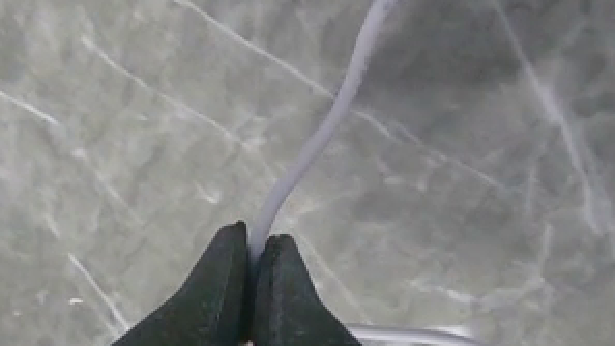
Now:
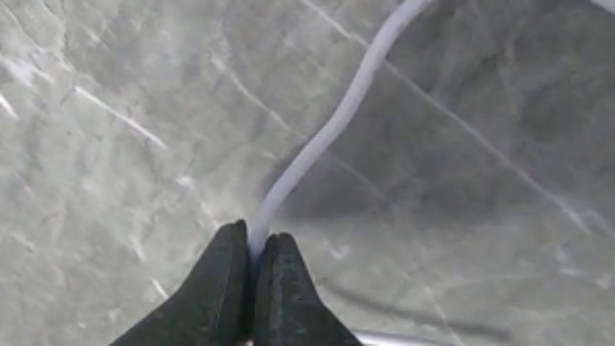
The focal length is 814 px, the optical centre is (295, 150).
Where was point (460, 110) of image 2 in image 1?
[276, 51]
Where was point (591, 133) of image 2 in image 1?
[376, 53]
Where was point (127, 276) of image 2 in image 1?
[47, 255]
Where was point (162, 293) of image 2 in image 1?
[80, 268]
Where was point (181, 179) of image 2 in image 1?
[75, 152]
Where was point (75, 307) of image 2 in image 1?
[8, 296]
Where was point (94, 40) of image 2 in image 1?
out of view
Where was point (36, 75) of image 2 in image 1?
out of view
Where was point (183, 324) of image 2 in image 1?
on the gripper
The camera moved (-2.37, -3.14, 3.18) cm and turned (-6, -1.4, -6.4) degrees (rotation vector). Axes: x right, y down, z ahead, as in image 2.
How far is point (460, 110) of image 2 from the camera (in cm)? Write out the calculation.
Match in image 1: (276, 51)
Lens distortion: small
Without the rotation = (276, 51) rotated by (6, 1.4, 6.4) degrees = (312, -37)
Shift in x = 312 − 460 = -148 px
Pixels from centre = 312 − 295 = 17 px
Depth = (focal length × move right − pixels from centre × move ahead) ÷ shift = (814 × (-2.37) − 17 × 3.18) ÷ (-148) = (-1929.18 − 54.06) ÷ (-148) = -1983.24 ÷ (-148) = 13.4 cm
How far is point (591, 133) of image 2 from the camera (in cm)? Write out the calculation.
Match in image 1: (376, 53)
Lens distortion: small
Without the rotation = (376, 53) rotated by (6, 1.4, 6.4) degrees = (413, -24)
Shift in x = 413 − 591 = -178 px
Pixels from centre = 413 − 295 = 118 px
Depth = (focal length × move right − pixels from centre × move ahead) ÷ shift = (814 × (-2.37) − 118 × 3.18) ÷ (-178) = (-1929.18 − 375.24) ÷ (-178) = -2304.42 ÷ (-178) = 12.9 cm
